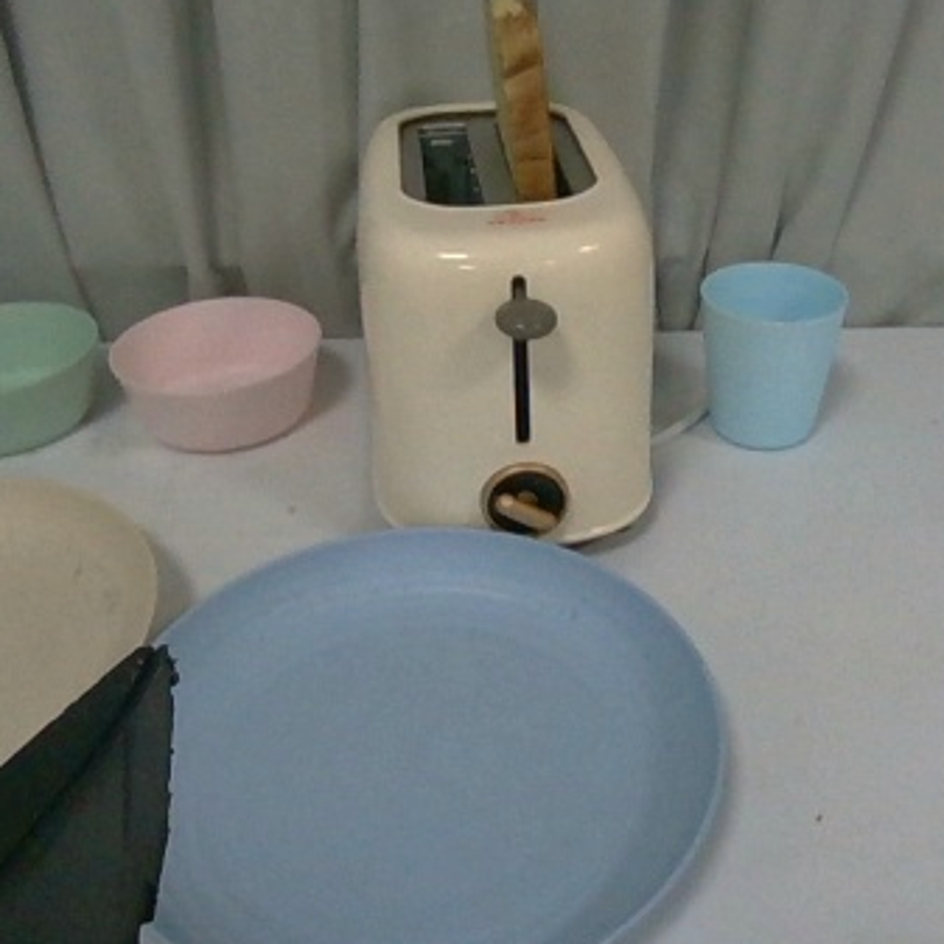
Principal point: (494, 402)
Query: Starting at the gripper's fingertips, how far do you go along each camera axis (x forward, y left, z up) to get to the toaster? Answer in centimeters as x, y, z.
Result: [34.3, 0.2, 5.8]
